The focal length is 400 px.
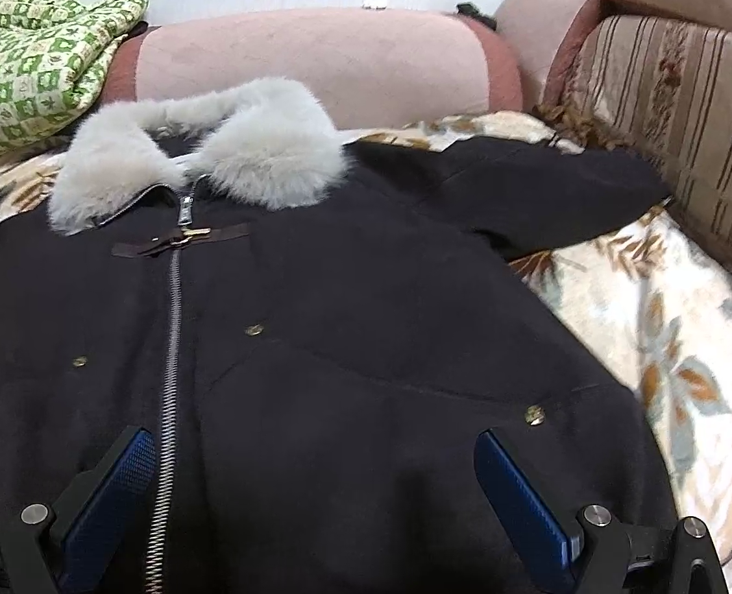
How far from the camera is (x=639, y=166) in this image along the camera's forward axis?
446 millimetres

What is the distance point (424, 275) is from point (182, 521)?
209mm

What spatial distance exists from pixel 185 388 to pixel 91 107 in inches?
24.52

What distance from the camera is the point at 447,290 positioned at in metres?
0.256

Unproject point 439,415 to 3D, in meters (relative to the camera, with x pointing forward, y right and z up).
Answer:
(0.172, 0.034, -0.052)

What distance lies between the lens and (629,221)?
0.419 meters

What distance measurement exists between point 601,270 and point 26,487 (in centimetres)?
45.1

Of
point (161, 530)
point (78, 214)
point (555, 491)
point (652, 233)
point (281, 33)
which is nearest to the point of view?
point (555, 491)

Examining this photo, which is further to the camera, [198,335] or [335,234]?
[335,234]

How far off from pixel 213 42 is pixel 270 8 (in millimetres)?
276

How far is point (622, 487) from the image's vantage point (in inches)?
5.30

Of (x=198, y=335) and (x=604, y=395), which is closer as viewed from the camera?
(x=604, y=395)

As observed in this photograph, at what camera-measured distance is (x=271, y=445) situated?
15.3cm

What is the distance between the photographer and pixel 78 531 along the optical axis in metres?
0.056

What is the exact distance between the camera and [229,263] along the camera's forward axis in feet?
0.981

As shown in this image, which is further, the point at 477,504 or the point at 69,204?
the point at 69,204

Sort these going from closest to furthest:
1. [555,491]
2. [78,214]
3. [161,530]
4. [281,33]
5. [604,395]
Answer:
[555,491]
[161,530]
[604,395]
[78,214]
[281,33]

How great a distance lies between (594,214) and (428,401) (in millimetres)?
331

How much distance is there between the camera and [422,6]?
77.1cm

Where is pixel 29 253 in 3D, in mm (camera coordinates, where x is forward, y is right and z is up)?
(285, -323, 47)

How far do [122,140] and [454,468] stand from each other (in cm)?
45.9

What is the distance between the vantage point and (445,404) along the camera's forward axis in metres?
0.177

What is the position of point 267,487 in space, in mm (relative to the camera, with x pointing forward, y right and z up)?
(137, -36, -73)
